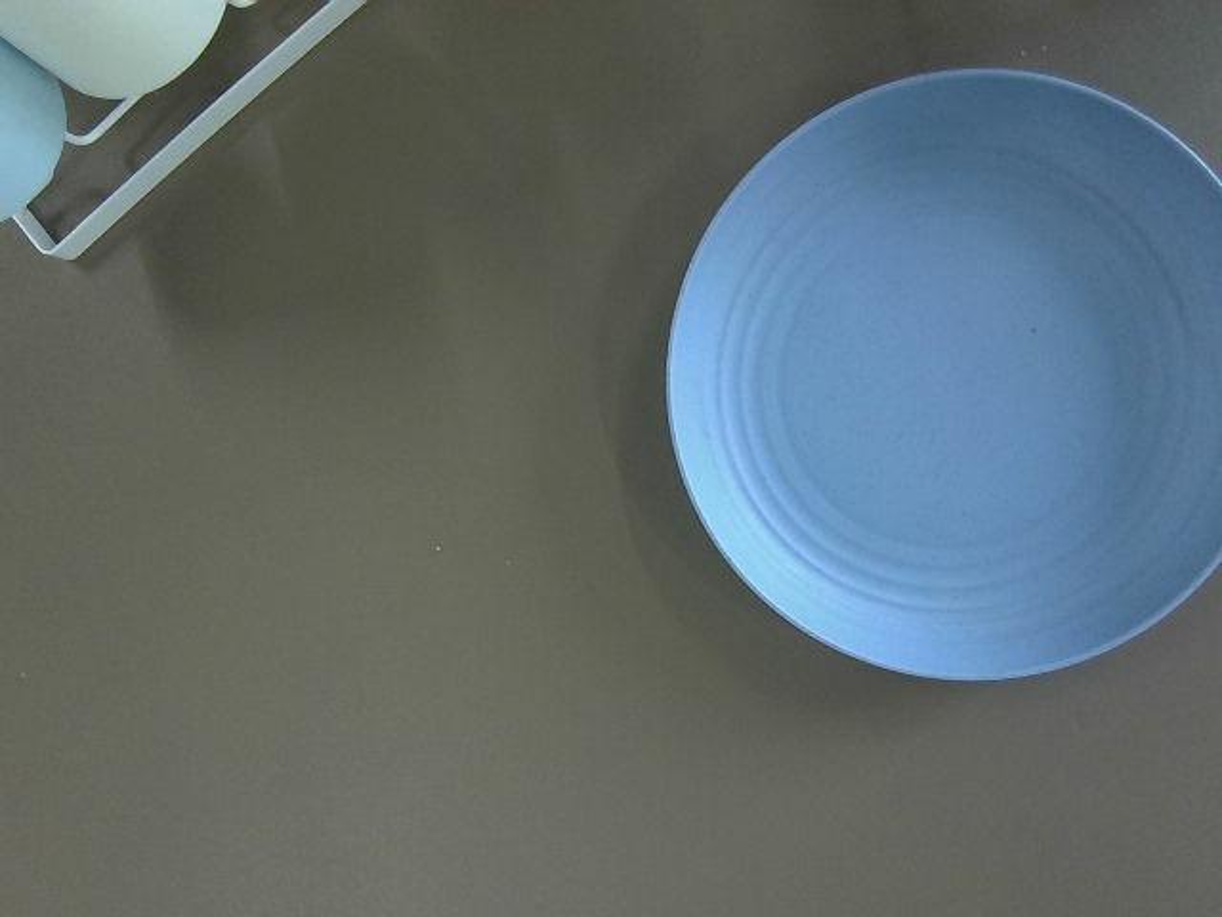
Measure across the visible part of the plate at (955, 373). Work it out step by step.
Physical span: about 22.9 cm
Opposite edges: (944, 71), (944, 679)
Apparent span = 679 - 71 = 608 px
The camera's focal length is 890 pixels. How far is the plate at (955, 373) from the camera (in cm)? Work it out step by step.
Distance from the camera = focal length * physical span / apparent span = 890 * 22.9 / 608 = 33.5 cm
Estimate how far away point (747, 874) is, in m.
0.37
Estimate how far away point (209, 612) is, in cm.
38.2
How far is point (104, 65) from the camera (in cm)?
27.1
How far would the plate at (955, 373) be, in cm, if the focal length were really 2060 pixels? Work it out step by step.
Distance from the camera = focal length * physical span / apparent span = 2060 * 22.9 / 608 = 77.6 cm
